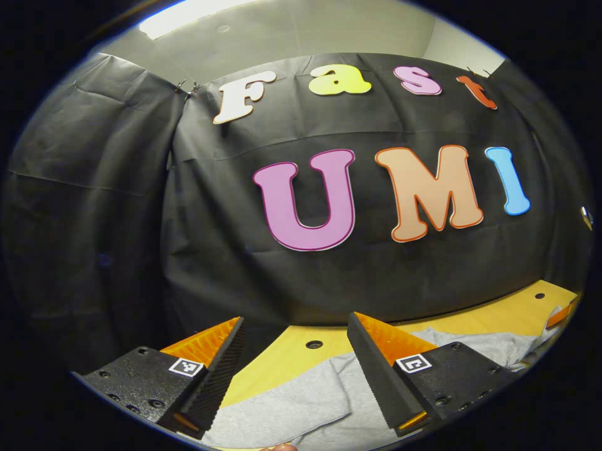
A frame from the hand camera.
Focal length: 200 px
[request] Is the point at (280, 193) nearer to the point the photo was taken from than the point at (416, 229)?
[reply] No.
[request] Find the depth of the point at (290, 284). Measure in centimetres. A rough figure will do. Reply in plain English.
[reply] From the viewpoint of this photo, the point at (290, 284) is 62 cm away.
[request] Is the point at (415, 309) nearer than 80 cm to the camera or not?
[reply] Yes.
[request] The point at (416, 229) is how far from the point at (456, 297) (centimetres)? A rough figure will do. Reply in plain English.
[reply] The point at (456, 297) and the point at (416, 229) are 33 cm apart.
[request] Is the point at (129, 188) less than 20 cm away from where the picture was taken?
[reply] No.
[request] Let me know the depth of the point at (456, 297). Measure in centimetres. A rough figure will do. Reply in plain English.
[reply] Along the camera's viewing axis, the point at (456, 297) is 49 cm out.
